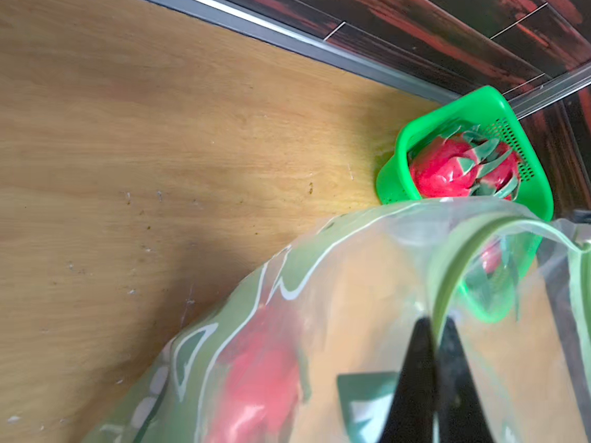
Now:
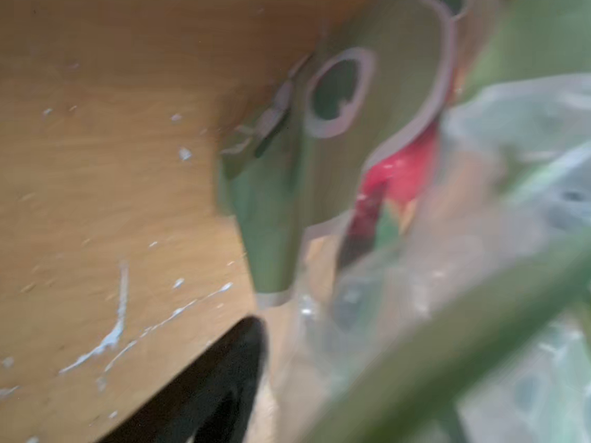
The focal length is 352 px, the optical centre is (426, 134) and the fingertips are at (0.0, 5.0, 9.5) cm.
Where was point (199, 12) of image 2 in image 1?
[71, 303]
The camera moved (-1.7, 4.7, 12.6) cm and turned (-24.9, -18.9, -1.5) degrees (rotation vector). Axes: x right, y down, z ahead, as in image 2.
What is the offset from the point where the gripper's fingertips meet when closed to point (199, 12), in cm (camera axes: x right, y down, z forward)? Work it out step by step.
Match in image 1: (71, 303)
Lens distortion: small, but non-square pixels can throw off triangulation
Depth by eye ≈ 21.9 cm
Right of the camera ≈ -14.2 cm
Down from the camera ≈ -7.2 cm
From the fingertips = (right, down, depth) − fingertips = (-14.2, -7.2, 21.9) − (0.0, 5.0, 9.5) = (-14.2, -12.2, 12.4) cm
Is that point where the fingertips would close? no
